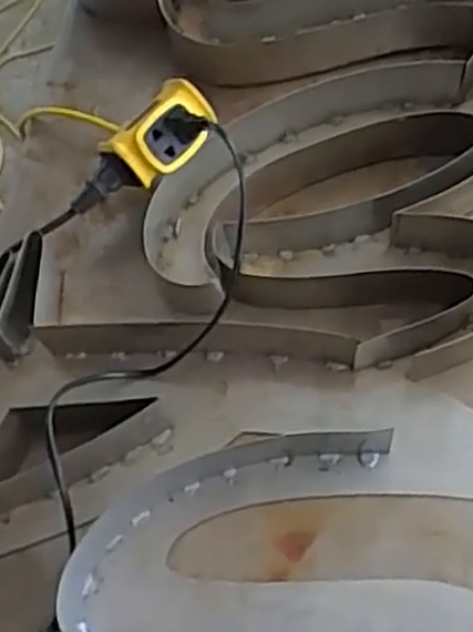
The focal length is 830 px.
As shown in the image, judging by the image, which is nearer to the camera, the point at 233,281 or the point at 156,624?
the point at 156,624

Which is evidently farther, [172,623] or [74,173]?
[74,173]

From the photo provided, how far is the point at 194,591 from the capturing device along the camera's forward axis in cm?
54.7

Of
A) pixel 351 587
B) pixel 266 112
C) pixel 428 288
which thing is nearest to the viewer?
pixel 351 587

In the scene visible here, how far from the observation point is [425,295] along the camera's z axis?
59.8 cm

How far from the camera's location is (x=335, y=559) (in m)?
0.55

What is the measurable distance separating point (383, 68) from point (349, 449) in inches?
12.88

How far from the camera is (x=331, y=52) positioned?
2.410ft

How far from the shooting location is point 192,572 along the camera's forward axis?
0.55m

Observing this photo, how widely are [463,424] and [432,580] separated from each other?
108 mm

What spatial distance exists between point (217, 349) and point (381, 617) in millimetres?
215

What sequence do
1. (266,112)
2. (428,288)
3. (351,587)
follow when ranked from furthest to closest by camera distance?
(266,112) > (428,288) > (351,587)

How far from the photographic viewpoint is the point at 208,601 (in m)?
0.54

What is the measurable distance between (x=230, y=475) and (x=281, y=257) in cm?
17.8

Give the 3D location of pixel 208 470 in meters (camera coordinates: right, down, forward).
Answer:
(-0.018, 0.105, 0.577)

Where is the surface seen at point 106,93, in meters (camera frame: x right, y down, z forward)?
(-0.118, -0.204, 0.765)

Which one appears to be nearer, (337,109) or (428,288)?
(428,288)

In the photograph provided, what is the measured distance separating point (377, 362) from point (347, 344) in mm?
50

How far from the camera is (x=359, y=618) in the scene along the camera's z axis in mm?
521

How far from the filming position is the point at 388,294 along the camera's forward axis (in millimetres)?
605

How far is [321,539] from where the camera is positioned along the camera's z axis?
1.821 feet

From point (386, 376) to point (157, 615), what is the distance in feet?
0.73

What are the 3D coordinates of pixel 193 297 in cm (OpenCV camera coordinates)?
(-3.0, -1.3, 60.0)
